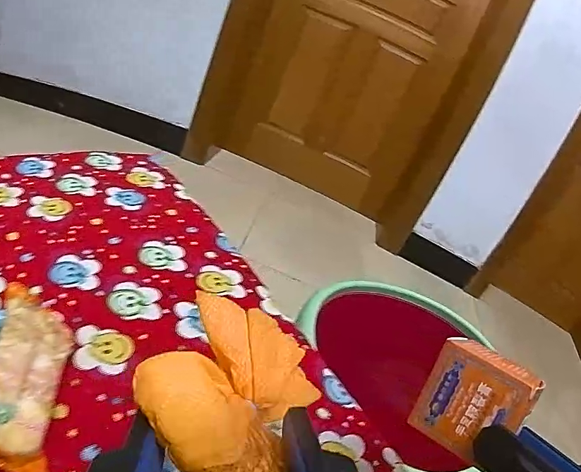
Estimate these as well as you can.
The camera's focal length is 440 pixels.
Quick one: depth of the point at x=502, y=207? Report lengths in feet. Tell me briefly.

Maybe 5.3 feet.

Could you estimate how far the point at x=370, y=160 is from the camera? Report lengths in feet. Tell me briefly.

Estimated at 6.1 feet.

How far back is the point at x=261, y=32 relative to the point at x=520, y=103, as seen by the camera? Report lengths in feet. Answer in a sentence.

My estimate is 0.8 feet.

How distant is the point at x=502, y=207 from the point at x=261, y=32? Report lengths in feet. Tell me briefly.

3.9 feet

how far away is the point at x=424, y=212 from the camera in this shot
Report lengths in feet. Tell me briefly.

Roughly 5.6 feet from the viewpoint.

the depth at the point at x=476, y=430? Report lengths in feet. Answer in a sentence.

It's roughly 0.6 feet from the lens.

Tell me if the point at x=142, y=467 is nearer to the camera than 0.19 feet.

nope

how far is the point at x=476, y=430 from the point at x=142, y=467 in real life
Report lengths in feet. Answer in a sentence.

The distance is about 0.5 feet.

